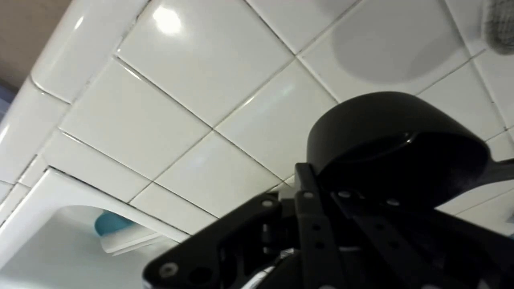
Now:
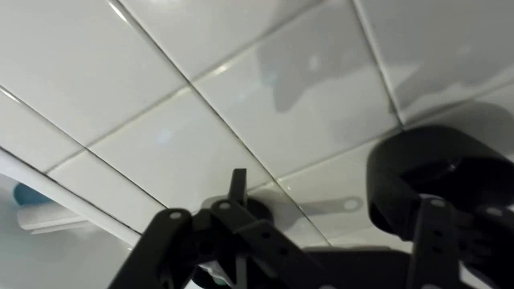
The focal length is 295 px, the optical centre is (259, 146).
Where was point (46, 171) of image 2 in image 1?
[129, 201]
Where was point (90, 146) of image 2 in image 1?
[155, 179]
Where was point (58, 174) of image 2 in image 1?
[136, 202]
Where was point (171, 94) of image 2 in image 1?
[202, 137]
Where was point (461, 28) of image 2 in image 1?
[375, 63]
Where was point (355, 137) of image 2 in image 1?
hidden
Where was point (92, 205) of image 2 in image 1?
[160, 221]
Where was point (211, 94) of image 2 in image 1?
[226, 132]
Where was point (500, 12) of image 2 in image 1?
[397, 49]
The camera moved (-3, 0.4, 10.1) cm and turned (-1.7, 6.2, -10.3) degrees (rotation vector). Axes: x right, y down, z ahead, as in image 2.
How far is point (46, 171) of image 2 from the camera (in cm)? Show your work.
Same point in image 1: (129, 201)
Lens distortion: small
Without the rotation = (129, 201) rotated by (1.7, -6.2, 10.3) degrees = (82, 167)
Disparity in x = 82 − 46 = 36 px
Pixels from centre = 82 − 259 = -177 px
Depth = (focal length × move right − pixels from centre × move ahead) ÷ disparity = (295 × (-3) − (-177) × 10.1) ÷ 36 = (-885 − (-1787.7)) ÷ 36 = 902.7 ÷ 36 = 25.1 cm
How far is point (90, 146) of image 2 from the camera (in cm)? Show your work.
Same point in image 1: (155, 179)
Lens distortion: small
Without the rotation = (155, 179) rotated by (1.7, -6.2, 10.3) degrees = (114, 149)
Disparity in x = 114 − 90 = 24 px
Pixels from centre = 114 − 259 = -145 px
Depth = (focal length × move right − pixels from centre × move ahead) ÷ disparity = (295 × (-3) − (-145) × 10.1) ÷ 24 = (-885 − (-1464.5)) ÷ 24 = 579.5 ÷ 24 = 24.1 cm
